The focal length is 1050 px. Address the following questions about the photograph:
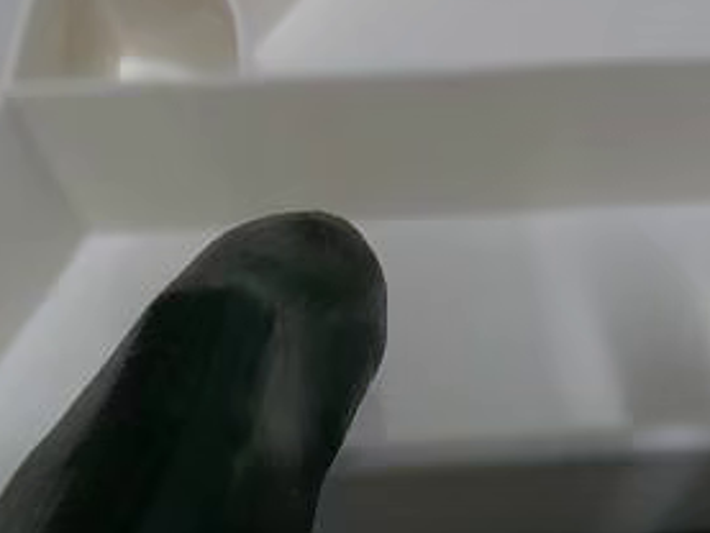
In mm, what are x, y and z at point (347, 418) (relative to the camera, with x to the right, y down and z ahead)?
(0, 14, 96)

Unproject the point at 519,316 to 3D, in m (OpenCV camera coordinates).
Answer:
(0.023, 0.007, 0.145)

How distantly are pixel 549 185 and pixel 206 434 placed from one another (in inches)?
3.80

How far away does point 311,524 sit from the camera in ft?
0.278

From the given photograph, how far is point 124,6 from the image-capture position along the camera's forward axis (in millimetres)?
169

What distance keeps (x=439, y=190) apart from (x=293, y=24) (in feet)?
0.153

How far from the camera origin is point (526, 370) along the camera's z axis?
5.50 inches

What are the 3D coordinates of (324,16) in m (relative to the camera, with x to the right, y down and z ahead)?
(-0.005, -0.043, 0.180)

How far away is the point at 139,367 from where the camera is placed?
7.1 cm

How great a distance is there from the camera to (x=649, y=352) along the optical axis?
0.458 feet

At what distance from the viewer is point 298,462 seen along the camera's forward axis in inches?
3.11

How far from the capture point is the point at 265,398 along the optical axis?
71mm

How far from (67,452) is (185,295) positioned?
0.60 inches

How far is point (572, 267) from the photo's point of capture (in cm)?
14.9

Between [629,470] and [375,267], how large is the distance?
0.035 meters

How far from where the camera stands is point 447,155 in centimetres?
14.8
